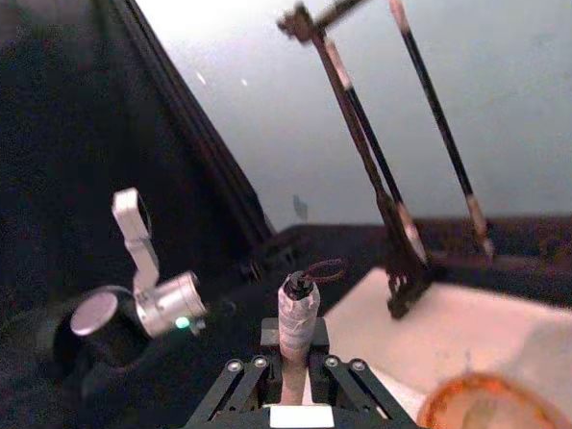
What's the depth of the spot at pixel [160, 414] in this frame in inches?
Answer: About 20.6 in.
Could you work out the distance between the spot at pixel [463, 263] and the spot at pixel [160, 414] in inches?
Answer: About 17.5 in.
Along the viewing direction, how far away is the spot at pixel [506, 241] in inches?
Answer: About 14.0 in.
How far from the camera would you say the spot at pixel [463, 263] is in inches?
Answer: About 15.7 in.
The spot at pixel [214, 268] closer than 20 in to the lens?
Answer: Nope.
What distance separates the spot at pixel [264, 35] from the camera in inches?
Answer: About 27.4 in.
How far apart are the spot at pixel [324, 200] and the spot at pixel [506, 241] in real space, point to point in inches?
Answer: About 20.2 in.
